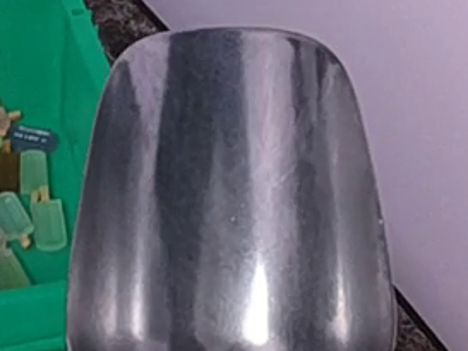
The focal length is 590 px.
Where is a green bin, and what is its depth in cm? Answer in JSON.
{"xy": [18, 43], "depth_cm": 28.8}
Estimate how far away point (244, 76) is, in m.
0.109
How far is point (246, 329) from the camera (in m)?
0.095
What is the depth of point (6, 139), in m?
0.298
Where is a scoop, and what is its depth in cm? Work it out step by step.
Pixel: (234, 310)
Endpoints: (67, 319), (393, 319)
Size in the image = 393 - 67 = 326 px
Physical size ~ 5.7 cm
Depth = focal length * physical size / size in the image = 590 * 5.7 / 326 = 10.3 cm
